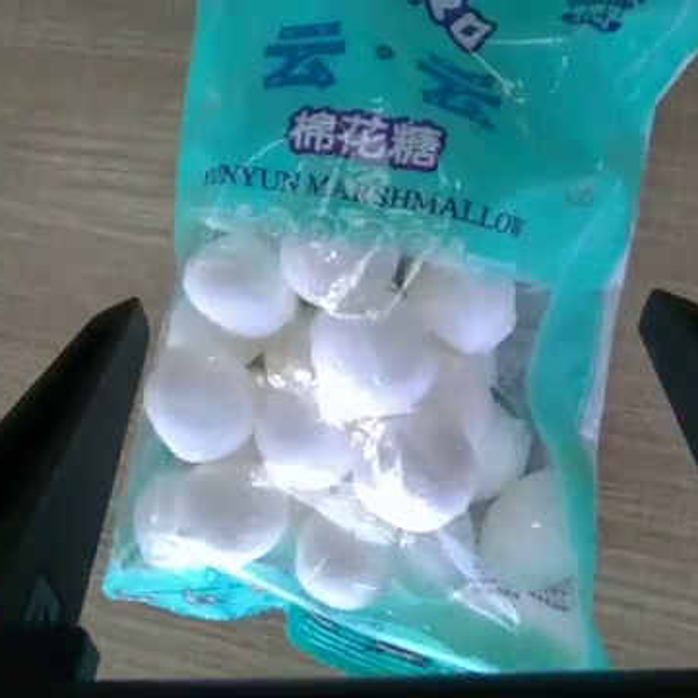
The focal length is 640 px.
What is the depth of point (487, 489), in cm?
14.1
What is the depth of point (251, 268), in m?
0.139
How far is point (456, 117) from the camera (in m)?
0.125
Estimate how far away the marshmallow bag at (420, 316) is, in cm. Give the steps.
Real span ≈ 9.9 cm
Edge pixels: (179, 278), (608, 347)
Apparent span = √((608 − 179)² + (347 − 278)²) = 435 px
Depth = focal length × real span / apparent span = 640 × 9.9 / 435 = 14.6 cm
